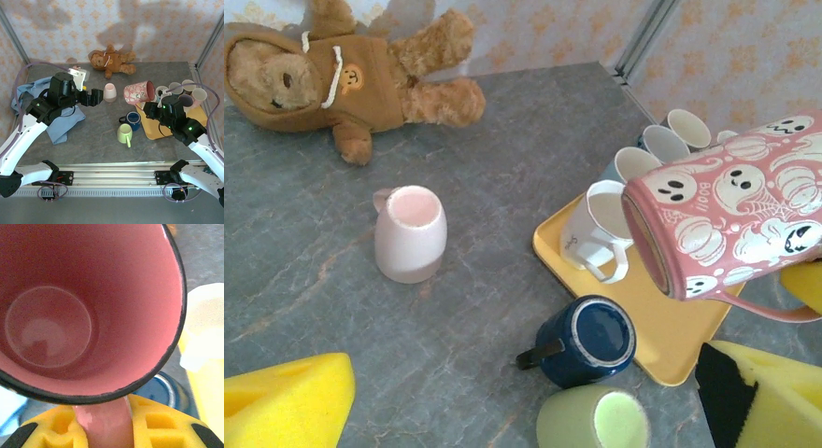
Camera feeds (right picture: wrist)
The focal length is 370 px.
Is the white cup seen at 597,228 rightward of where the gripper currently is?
yep
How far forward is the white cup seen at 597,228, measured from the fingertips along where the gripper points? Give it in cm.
30.0
